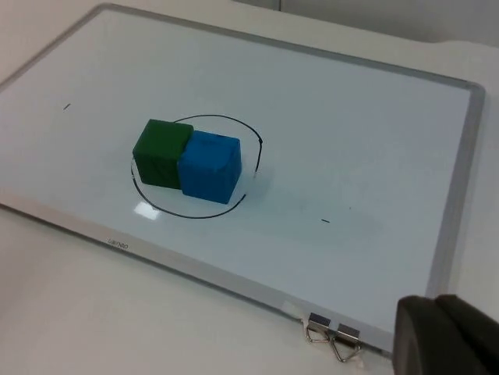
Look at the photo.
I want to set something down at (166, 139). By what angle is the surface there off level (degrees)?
about 2°
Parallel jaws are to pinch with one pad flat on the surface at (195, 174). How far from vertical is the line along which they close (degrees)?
about 89°
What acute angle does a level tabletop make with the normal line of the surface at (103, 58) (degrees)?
about 89°
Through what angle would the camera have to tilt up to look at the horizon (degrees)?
about 48°
